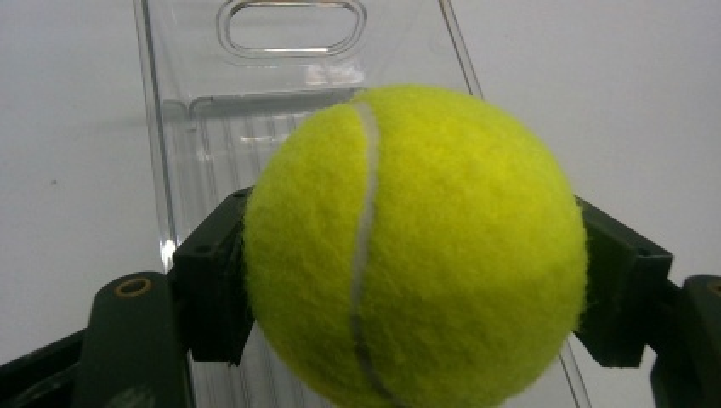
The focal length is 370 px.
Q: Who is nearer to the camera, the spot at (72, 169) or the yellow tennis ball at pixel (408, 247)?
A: the yellow tennis ball at pixel (408, 247)
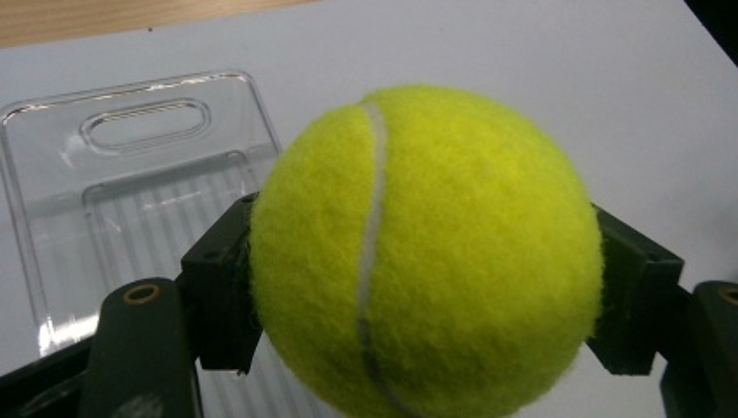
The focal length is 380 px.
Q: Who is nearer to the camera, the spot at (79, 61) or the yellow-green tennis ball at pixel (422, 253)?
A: the yellow-green tennis ball at pixel (422, 253)
